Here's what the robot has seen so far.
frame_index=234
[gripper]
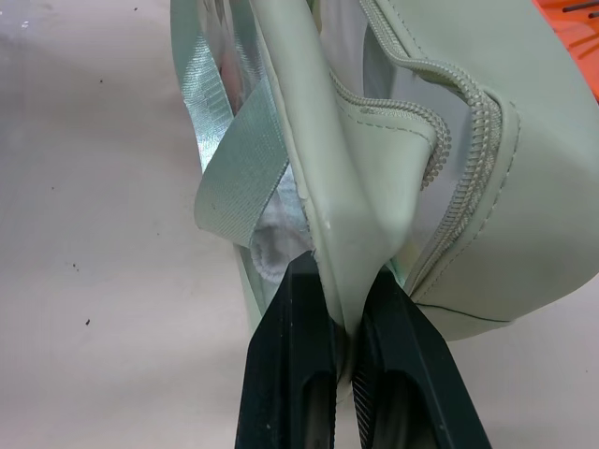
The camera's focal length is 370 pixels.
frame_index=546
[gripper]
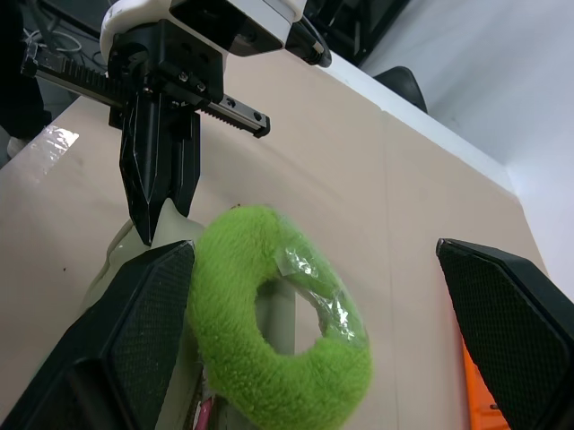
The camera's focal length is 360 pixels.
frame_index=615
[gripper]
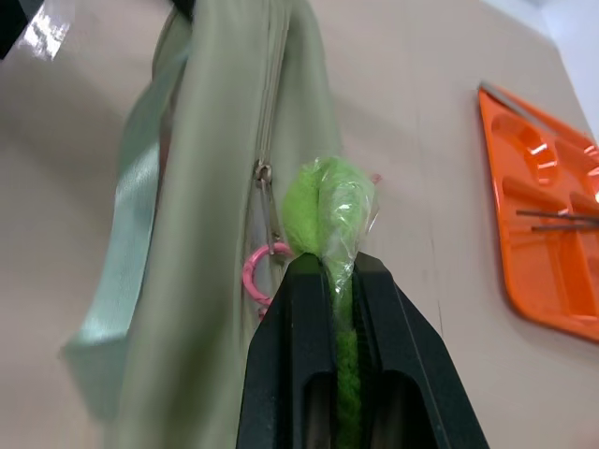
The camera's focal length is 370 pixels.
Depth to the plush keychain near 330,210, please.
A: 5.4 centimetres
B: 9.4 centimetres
B
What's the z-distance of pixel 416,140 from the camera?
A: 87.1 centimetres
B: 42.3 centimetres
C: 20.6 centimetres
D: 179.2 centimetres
B
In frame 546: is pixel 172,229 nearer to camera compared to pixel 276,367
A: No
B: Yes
A
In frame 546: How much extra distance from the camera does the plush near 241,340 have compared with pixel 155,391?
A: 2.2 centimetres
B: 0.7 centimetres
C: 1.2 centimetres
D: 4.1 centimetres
A
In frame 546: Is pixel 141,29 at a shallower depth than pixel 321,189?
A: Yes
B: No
A
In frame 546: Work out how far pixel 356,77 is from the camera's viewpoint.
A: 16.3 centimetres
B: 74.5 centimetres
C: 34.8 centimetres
B
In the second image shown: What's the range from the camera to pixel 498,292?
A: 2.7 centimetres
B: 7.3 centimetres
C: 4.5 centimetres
B
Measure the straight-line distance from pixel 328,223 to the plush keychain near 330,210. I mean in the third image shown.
0.4 centimetres
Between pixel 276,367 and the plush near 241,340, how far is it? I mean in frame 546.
1.2 centimetres
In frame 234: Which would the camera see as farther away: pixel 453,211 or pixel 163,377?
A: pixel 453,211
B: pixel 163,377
B
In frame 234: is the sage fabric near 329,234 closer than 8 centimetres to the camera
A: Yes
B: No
A
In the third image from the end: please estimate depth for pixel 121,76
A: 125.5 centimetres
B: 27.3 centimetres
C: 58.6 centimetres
B
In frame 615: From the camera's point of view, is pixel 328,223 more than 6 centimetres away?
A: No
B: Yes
B
